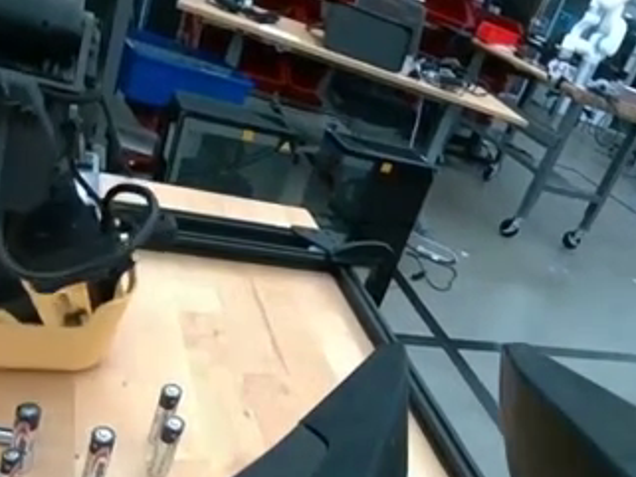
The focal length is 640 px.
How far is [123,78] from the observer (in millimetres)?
2714

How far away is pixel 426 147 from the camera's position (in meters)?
3.506

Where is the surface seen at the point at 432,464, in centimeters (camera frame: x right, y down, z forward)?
(10.1, 19.8, 54.5)

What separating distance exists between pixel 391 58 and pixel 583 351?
1670 mm

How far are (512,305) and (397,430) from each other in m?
3.050

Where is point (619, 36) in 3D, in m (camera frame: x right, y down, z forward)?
(1.634, -1.099, 3.320)

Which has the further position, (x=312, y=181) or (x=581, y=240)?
(x=581, y=240)

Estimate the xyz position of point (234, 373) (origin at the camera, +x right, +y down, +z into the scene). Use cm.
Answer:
(-7.3, 12.1, 58.0)

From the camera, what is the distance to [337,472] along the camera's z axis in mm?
62

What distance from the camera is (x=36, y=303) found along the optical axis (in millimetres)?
519

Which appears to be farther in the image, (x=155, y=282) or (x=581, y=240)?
(x=581, y=240)

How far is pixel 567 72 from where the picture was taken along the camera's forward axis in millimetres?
3461

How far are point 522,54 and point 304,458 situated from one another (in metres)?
4.212

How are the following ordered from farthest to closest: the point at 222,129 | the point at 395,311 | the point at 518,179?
the point at 518,179 > the point at 395,311 > the point at 222,129

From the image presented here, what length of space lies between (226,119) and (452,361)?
4.036 ft

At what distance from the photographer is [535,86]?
152.89 inches

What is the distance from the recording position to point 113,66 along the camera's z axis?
2.766 meters

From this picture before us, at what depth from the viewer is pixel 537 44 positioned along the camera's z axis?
154.53 inches

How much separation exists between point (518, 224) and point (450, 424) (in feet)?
11.358

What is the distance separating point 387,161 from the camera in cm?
261.5

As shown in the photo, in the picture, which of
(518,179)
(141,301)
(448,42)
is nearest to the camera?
(141,301)

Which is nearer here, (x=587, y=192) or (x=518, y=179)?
(x=587, y=192)

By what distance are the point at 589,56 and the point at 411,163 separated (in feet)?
4.768
